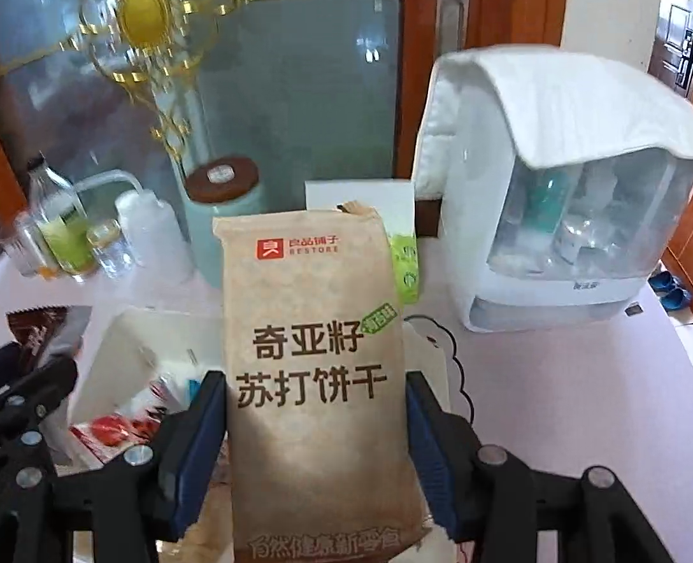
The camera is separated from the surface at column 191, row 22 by 13.5 inches.
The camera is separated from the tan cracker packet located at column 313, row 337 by 4.4 inches.
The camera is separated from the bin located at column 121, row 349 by 13.4 inches.
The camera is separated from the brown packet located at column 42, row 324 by 5.7 inches.
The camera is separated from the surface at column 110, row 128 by 16.7 inches.
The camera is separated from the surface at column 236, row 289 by 4.6 inches.
